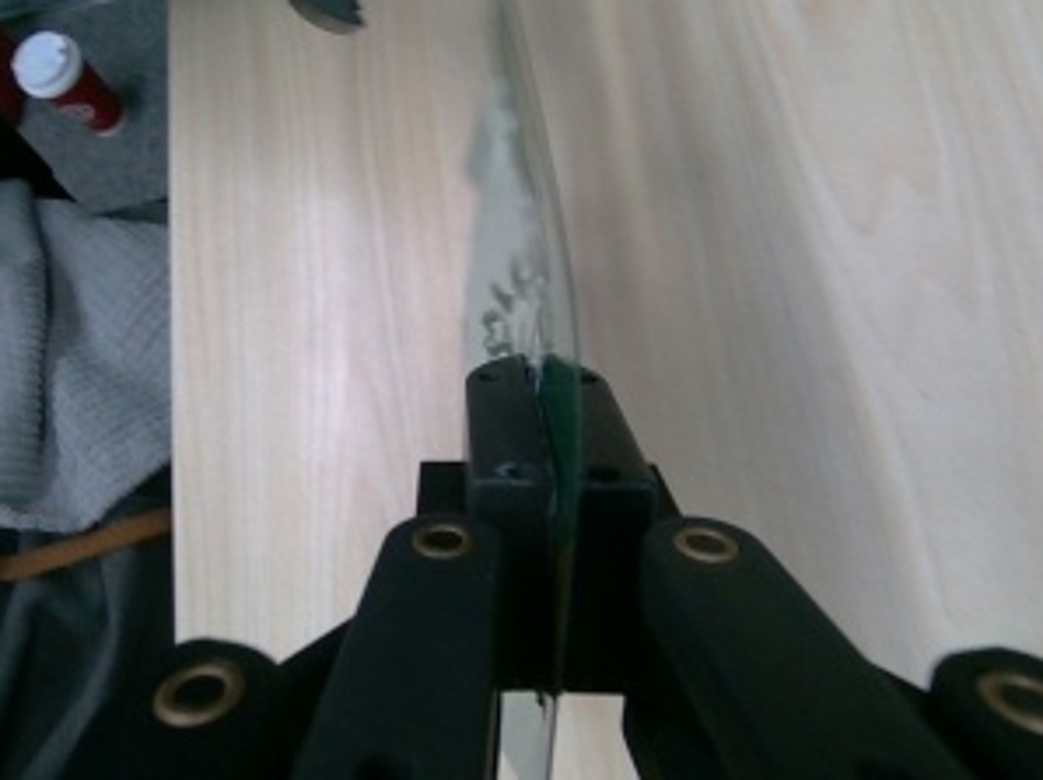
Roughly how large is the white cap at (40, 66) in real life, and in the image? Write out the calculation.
Real span ≈ 8.9 cm
Edges: (15, 75), (79, 54)
Span in pixels = √((79 − 15)² + (75 − 54)²) = 67 px
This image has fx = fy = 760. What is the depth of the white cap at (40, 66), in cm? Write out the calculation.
Depth = focal length × real span ÷ span in pixels = 760 × 8.9 ÷ 67 = 101.0 cm
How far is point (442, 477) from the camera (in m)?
0.093
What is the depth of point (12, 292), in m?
0.364
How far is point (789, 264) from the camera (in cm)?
23.6
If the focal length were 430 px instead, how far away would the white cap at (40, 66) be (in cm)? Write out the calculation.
Depth = focal length × real span ÷ span in pixels = 430 × 8.9 ÷ 67 = 57.1 cm
